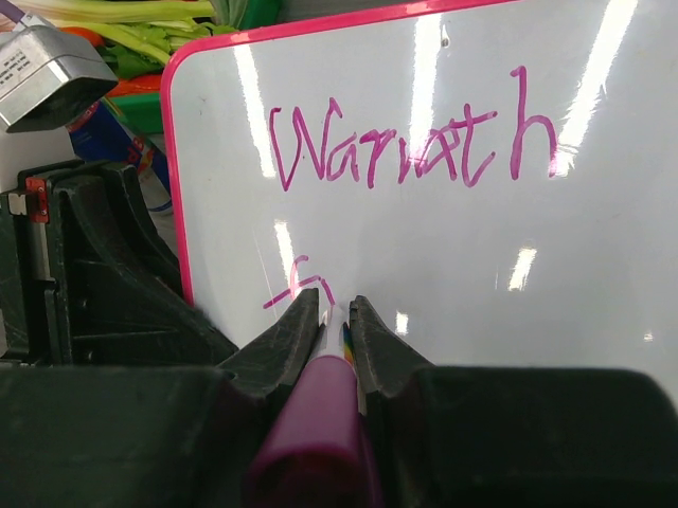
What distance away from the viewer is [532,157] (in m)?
0.169

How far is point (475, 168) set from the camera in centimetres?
17.6

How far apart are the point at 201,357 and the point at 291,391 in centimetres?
16.2

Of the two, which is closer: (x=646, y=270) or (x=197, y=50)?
(x=646, y=270)

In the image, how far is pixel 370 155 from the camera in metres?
0.188

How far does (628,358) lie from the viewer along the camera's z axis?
0.554 ft

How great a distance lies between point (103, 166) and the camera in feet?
0.716

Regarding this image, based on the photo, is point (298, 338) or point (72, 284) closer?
point (298, 338)

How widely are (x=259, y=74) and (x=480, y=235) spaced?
127mm

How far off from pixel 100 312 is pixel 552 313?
21.0 cm

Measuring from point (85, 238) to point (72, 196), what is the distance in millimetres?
22

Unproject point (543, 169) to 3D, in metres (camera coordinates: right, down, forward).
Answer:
(0.083, -0.034, 0.168)

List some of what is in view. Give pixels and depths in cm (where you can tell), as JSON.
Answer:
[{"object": "short stroke", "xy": [298, 286]}, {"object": "magenta cap", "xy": [319, 422], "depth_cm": 6.0}]

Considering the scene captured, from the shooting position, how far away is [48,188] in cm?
17.6

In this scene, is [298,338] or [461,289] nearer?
[298,338]

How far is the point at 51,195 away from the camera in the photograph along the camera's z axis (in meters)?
0.176

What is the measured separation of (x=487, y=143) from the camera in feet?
0.567

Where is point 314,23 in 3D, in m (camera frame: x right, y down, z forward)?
(-0.012, -0.103, 0.184)
